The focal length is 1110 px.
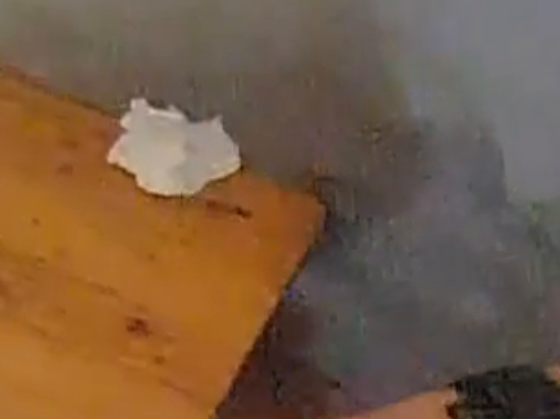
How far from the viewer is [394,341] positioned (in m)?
0.663

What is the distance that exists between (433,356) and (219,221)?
0.150 m

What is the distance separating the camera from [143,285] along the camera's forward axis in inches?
25.89

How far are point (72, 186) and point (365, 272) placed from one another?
186 millimetres

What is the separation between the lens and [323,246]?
0.686m

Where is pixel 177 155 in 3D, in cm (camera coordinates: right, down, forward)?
(-6.3, -3.3, 68.7)

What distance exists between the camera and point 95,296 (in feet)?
2.117

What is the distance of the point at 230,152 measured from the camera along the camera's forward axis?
0.701 metres

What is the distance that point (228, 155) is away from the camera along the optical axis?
0.701m

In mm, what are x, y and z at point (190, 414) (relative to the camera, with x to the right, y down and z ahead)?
(-50, 113, 622)

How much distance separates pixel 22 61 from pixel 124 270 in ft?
0.709

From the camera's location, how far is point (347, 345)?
663 mm

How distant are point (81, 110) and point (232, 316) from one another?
167 mm

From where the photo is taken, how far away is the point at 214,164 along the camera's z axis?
69.8cm

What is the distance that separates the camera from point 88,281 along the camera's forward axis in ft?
2.130

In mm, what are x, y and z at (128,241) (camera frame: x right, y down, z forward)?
(-91, 19, 669)

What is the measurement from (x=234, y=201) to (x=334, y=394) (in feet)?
0.433
